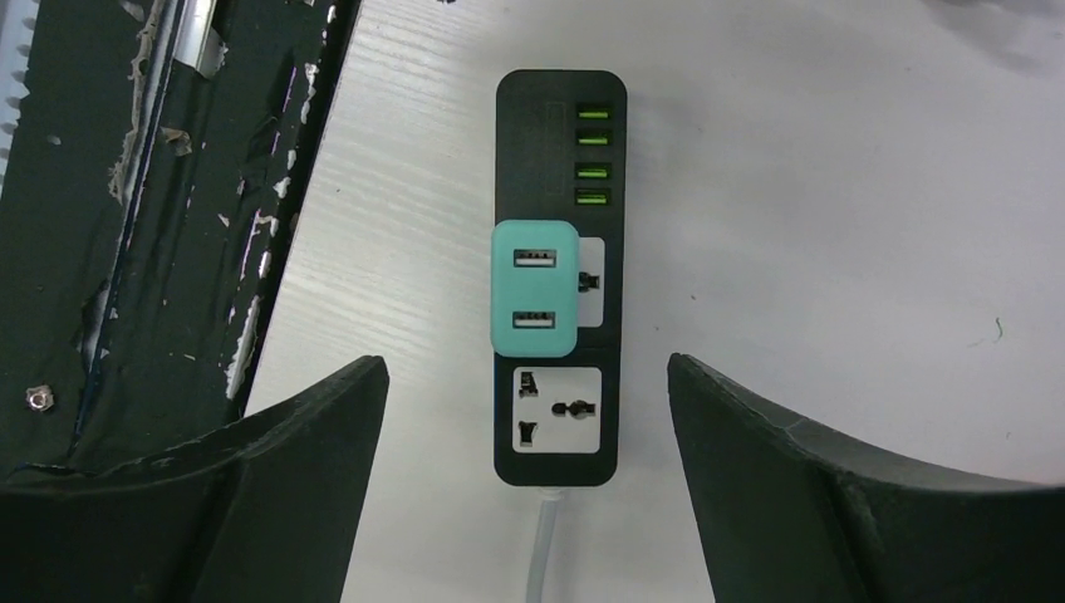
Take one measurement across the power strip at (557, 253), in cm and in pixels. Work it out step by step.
Actual size ≈ 15.7 cm
Edge pixels: (552, 486), (561, 71)
Size in the image = √((561 − 552)² + (486 − 71)²) = 415 px
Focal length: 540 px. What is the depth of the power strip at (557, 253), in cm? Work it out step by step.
Depth = focal length × actual size / size in the image = 540 × 15.7 / 415 = 20.4 cm
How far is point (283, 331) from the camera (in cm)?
23.6
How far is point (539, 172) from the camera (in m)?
0.200
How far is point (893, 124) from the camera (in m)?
0.229
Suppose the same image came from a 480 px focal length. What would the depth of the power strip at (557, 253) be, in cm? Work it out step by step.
Depth = focal length × actual size / size in the image = 480 × 15.7 / 415 = 18.2 cm
